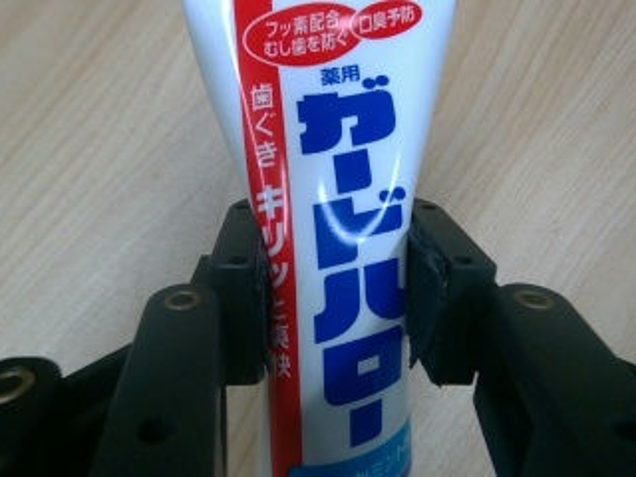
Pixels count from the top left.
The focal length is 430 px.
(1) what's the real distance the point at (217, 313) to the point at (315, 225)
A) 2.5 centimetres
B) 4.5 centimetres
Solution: A)
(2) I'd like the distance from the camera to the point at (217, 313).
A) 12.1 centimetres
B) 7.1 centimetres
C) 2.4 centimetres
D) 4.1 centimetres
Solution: B)
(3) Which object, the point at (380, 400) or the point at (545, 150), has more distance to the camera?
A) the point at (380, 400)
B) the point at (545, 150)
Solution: B)
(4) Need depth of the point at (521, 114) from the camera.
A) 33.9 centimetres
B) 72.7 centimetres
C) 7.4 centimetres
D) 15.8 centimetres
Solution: D)
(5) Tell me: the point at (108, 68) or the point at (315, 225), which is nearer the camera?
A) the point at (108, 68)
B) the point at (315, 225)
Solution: B)
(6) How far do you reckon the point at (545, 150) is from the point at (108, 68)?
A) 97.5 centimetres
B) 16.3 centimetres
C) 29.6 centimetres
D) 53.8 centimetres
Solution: B)
